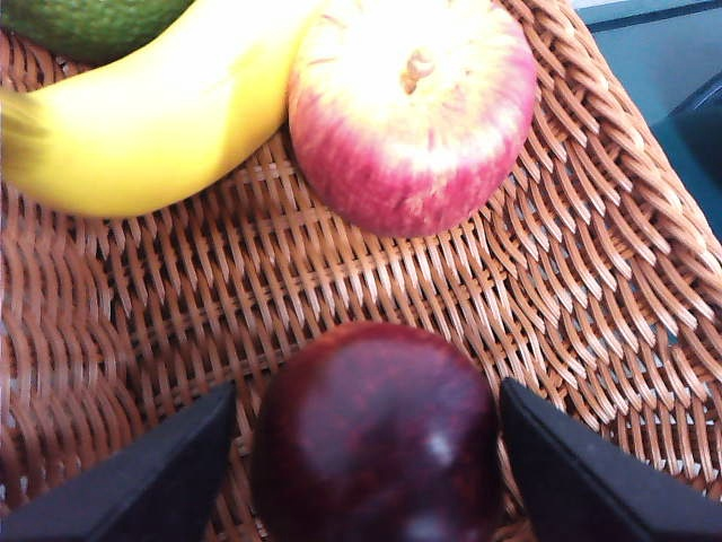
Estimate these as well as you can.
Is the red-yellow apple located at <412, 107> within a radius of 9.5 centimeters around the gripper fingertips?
yes
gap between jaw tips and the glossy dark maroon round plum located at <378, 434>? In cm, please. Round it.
2 centimeters
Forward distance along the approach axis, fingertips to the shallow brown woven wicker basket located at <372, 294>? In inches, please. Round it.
2 inches
